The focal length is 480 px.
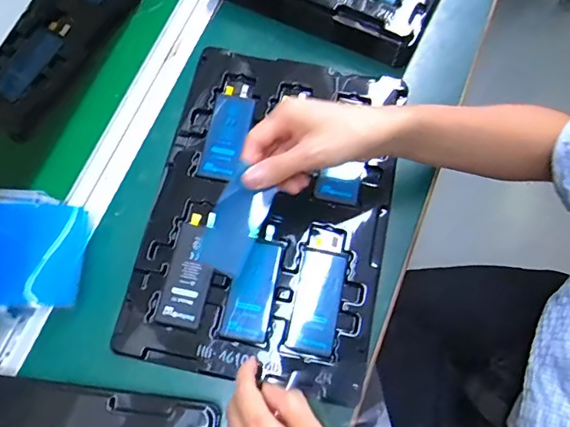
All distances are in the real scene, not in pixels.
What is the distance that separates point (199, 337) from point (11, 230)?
0.197 m

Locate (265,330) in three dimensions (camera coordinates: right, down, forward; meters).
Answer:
(-0.018, 0.109, 0.446)

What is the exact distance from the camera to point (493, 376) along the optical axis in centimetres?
49.7

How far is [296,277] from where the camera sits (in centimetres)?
46.2

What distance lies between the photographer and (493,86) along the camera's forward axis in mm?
1458

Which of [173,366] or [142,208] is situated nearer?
[173,366]

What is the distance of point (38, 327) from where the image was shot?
45.7 centimetres

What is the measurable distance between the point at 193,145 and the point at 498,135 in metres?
0.293

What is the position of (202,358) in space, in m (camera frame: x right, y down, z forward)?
(-0.074, 0.130, 0.432)

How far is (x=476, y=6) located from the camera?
1.780 ft

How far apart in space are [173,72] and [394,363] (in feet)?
1.383

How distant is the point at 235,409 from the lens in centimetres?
34.5

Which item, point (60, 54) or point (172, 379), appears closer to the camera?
point (172, 379)

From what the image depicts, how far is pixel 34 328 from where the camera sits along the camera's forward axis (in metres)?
0.458

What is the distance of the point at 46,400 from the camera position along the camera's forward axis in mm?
399

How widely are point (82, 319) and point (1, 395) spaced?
0.290 ft

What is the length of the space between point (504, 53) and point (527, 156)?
111.4 centimetres

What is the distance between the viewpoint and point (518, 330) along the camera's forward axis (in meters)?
0.576

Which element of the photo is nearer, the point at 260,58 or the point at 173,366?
the point at 173,366

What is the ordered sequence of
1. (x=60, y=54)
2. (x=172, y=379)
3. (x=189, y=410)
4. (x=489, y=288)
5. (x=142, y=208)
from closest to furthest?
(x=189, y=410), (x=172, y=379), (x=142, y=208), (x=60, y=54), (x=489, y=288)

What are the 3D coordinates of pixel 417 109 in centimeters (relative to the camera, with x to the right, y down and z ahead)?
(10.9, -8.6, 39.7)

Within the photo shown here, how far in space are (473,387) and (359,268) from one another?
0.181 m

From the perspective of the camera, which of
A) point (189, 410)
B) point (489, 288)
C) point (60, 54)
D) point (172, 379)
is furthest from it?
point (489, 288)
